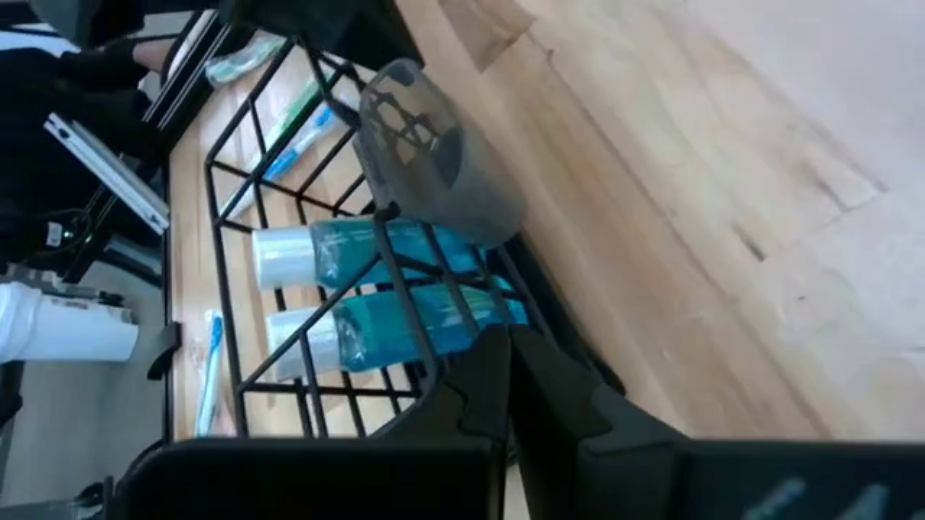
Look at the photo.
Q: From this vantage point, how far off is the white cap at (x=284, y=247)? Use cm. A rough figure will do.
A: 16 cm
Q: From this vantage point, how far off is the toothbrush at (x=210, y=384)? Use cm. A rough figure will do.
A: 32 cm
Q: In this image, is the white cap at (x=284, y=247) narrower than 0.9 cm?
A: no
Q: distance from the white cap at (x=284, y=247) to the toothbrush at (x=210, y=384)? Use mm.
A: 214 mm
